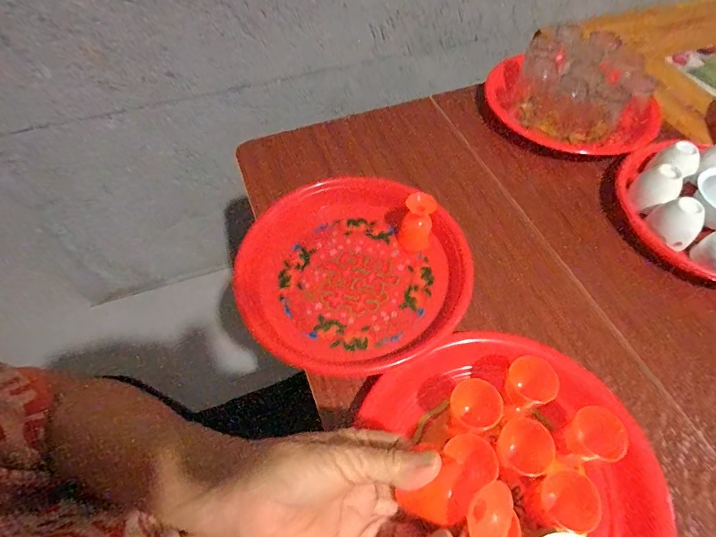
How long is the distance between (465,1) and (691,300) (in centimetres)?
64.8

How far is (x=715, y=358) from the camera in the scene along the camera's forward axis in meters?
0.411

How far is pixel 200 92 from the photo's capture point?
74.9 centimetres

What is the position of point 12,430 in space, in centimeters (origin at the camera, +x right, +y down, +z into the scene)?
(-20.8, 9.8, 25.7)

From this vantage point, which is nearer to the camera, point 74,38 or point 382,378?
point 382,378

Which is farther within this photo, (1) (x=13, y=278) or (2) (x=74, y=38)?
(1) (x=13, y=278)

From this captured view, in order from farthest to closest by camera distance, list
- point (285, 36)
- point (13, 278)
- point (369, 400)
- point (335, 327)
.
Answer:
point (13, 278)
point (285, 36)
point (335, 327)
point (369, 400)

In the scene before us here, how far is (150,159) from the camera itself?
32.25 inches

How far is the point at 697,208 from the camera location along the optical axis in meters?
0.446

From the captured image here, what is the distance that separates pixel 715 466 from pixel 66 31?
96.0cm

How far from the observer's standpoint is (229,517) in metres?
0.222

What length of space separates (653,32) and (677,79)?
234mm

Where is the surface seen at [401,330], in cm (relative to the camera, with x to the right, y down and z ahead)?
(4.7, 6.6, 42.7)

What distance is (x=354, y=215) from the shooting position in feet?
1.697

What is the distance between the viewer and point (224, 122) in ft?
2.659

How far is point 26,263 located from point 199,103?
0.552 meters

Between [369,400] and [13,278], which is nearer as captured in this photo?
[369,400]

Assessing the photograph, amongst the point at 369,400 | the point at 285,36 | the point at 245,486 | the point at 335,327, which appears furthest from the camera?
the point at 285,36

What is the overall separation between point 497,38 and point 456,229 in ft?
2.006

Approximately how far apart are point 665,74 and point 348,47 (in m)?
0.605

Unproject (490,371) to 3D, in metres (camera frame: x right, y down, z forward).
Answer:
(0.134, 0.103, 0.398)

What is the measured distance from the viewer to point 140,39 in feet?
2.135

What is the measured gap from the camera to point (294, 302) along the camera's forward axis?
455mm
